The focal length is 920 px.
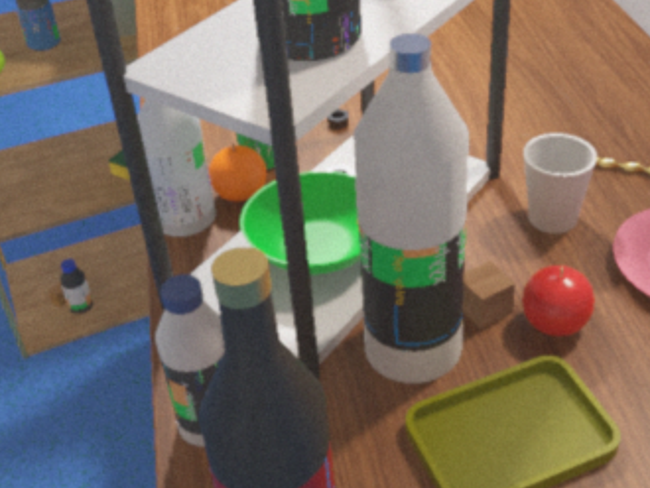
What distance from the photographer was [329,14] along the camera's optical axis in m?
0.707

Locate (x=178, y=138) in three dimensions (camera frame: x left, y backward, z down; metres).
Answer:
(0.143, -0.910, -0.103)

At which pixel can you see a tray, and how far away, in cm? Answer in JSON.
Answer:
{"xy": [511, 435], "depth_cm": 75.7}

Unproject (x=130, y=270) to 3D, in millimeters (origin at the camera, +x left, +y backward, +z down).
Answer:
(455, -2221, 61)

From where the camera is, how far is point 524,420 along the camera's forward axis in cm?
76.7

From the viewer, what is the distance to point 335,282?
35.18 inches

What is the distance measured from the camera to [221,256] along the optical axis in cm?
49.6

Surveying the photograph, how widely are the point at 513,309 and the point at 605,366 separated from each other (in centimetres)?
10.2

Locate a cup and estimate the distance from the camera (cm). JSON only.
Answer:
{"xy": [556, 189], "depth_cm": 89.9}

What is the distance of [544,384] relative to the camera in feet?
2.603

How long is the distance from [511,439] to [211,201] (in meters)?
0.414

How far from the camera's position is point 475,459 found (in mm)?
742

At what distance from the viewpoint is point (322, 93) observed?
698 mm

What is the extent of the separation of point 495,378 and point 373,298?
0.129 metres

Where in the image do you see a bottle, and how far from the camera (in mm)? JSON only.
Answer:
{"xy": [270, 453], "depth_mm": 536}

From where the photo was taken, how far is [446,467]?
0.739 m
